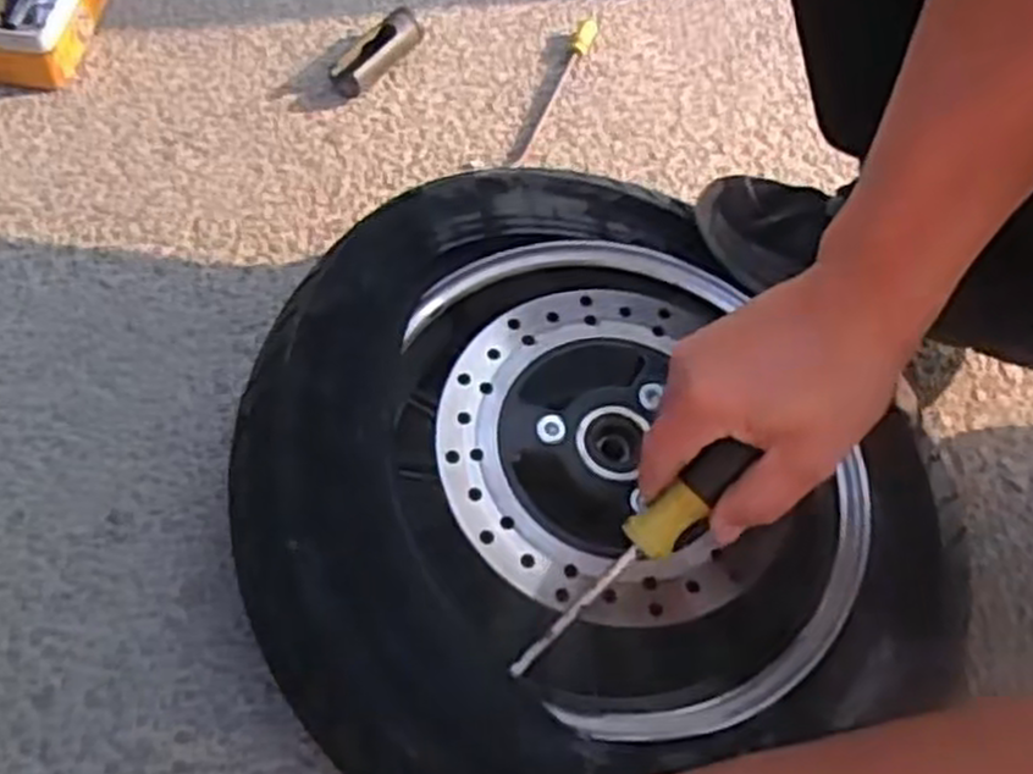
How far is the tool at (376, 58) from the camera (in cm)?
69.2
